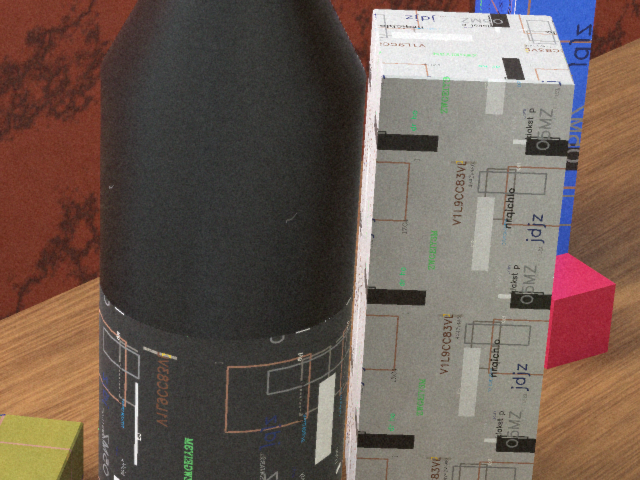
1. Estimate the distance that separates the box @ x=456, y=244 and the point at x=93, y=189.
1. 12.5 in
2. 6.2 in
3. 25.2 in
3.
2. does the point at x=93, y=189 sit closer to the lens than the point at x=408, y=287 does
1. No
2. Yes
1.
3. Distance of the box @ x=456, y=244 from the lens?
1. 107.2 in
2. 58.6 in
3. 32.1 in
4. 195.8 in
3.
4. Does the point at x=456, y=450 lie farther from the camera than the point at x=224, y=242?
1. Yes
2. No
1.
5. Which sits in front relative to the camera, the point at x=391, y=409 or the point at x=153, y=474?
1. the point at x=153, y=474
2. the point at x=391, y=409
1.
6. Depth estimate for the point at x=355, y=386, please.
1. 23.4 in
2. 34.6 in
2.
